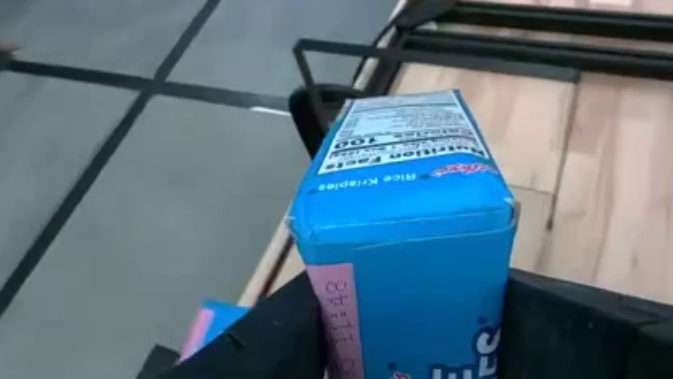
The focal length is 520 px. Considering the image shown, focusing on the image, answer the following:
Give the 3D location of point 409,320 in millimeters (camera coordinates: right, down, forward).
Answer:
(12, 22, 87)

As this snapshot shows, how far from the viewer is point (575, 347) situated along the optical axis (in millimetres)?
66

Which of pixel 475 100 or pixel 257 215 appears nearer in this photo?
pixel 475 100

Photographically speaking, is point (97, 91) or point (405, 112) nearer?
point (405, 112)

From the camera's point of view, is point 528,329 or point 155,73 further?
point 155,73

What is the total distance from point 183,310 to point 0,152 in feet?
3.615

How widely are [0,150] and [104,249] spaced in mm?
737

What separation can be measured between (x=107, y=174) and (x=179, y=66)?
536 mm

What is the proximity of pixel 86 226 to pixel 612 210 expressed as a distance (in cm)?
158.2

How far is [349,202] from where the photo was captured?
8.6 centimetres

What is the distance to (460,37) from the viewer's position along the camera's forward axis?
61.3 cm

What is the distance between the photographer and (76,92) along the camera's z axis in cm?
207.2

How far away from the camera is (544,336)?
0.073m

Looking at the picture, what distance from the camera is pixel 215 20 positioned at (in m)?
2.184

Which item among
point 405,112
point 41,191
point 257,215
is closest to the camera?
point 405,112

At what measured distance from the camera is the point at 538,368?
2.93 inches

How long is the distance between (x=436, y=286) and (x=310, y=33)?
2006mm

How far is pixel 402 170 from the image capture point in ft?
0.304

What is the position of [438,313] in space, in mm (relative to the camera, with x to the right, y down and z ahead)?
(17, 21, 86)

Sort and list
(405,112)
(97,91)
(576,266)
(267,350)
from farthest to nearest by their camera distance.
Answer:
1. (97,91)
2. (576,266)
3. (405,112)
4. (267,350)

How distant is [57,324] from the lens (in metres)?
1.461

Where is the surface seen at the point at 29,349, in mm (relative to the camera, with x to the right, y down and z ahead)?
(-840, 439, 1435)

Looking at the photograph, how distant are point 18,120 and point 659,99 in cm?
219.8
